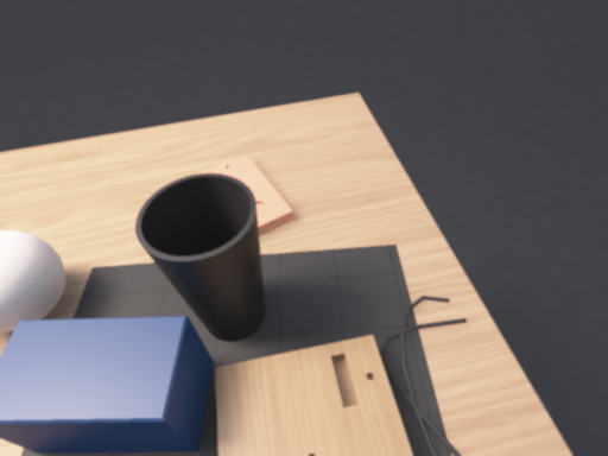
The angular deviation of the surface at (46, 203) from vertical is 90°.
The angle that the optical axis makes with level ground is 49°.
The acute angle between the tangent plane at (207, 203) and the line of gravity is 5°.
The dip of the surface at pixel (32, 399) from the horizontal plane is 0°.
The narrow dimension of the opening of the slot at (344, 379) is 1 cm.
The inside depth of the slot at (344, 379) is 1 cm.
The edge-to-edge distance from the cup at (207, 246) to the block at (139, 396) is 1 cm.
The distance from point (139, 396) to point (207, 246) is 11 cm.
